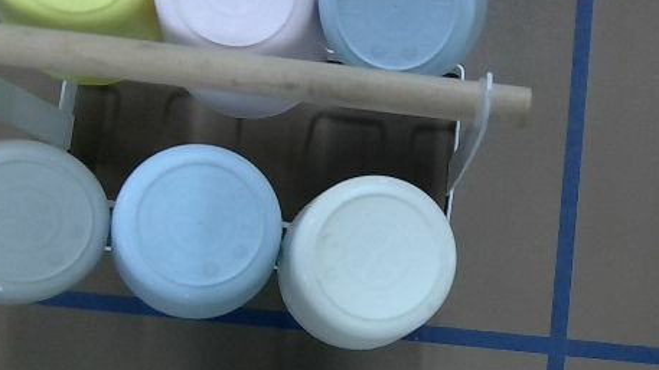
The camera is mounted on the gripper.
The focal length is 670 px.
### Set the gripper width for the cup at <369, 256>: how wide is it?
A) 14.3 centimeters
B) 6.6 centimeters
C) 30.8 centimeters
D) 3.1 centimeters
B

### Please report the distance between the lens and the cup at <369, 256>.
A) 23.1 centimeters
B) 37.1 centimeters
A

